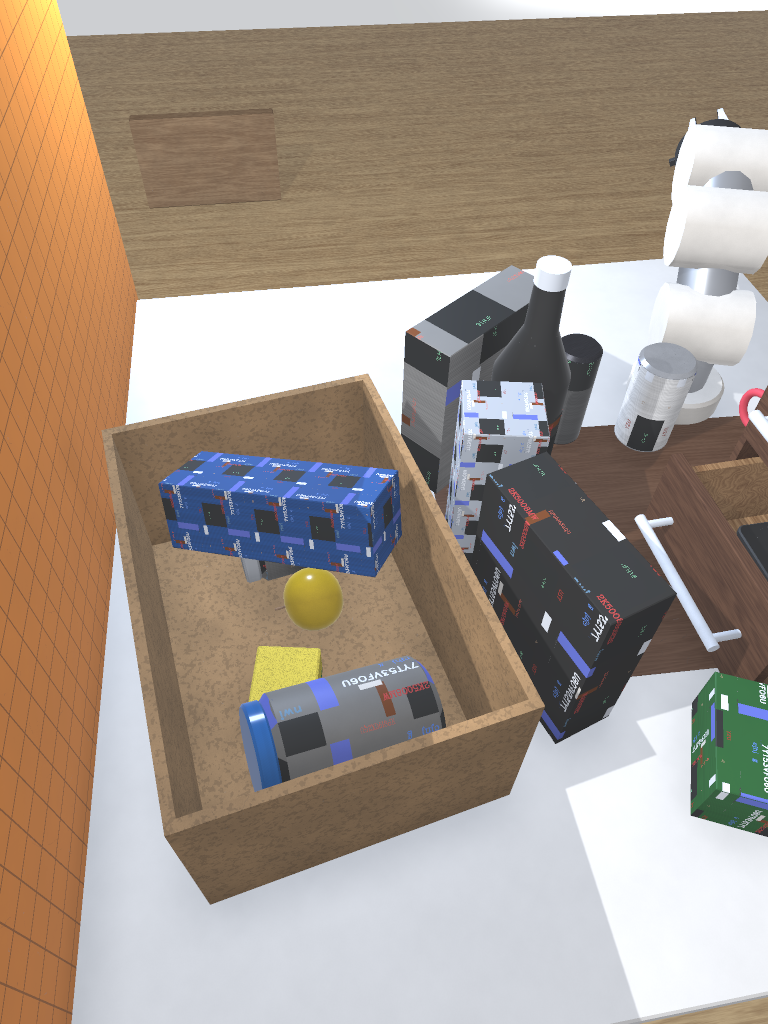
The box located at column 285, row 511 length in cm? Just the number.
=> 21.0
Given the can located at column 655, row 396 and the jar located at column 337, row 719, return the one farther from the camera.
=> can
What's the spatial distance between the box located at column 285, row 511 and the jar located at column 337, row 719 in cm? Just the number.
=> 17.2
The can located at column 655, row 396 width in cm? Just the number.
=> 6.3
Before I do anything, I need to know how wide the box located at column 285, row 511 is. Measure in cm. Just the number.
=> 9.3
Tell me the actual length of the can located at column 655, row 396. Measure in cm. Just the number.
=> 13.1
